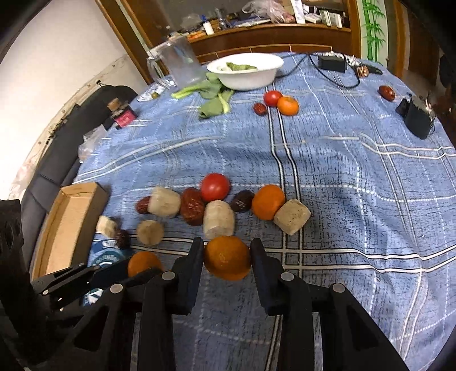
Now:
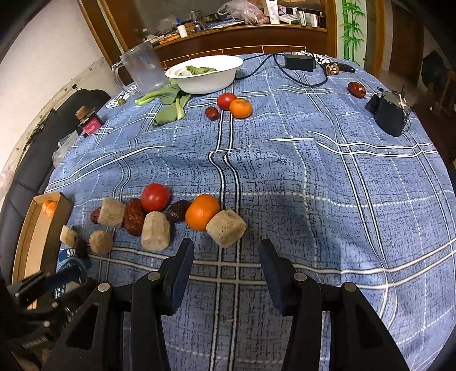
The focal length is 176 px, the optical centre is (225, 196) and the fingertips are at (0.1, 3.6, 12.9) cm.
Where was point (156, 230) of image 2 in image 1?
[223, 218]
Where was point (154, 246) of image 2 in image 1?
[219, 235]
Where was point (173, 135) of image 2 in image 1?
[223, 128]
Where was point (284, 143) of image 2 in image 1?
[335, 141]
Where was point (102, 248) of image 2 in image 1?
[154, 238]
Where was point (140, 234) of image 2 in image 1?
[202, 223]
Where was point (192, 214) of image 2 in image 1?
[261, 203]
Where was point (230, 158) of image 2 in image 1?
[292, 152]
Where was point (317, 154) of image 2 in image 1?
[363, 152]
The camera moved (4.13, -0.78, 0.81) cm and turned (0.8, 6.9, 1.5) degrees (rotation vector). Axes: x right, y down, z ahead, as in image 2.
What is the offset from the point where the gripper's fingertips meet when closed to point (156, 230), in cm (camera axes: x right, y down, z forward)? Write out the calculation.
Match in image 1: (223, 218)
Lens distortion: too large to triangulate
Estimated depth ≈ 14.9 cm
Right of the camera ≈ -6.2 cm
Down from the camera ≈ 3.0 cm
From the fingertips = (right, down, depth) − fingertips = (-6.2, 3.0, 14.9) − (0.1, 3.6, 12.9) = (-6.3, -0.6, 2.0) cm
Is that point where the fingertips would close? no
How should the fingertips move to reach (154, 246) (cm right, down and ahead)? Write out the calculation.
Match in image 1: (219, 235)
Lens distortion: too large to triangulate
Estimated depth ≈ 14.8 cm
Right of the camera ≈ -6.6 cm
Down from the camera ≈ 4.5 cm
From the fingertips = (right, down, depth) − fingertips = (-6.6, 4.5, 14.8) − (0.1, 3.6, 12.9) = (-6.7, 0.9, 1.9) cm
Is that point where the fingertips would close? no
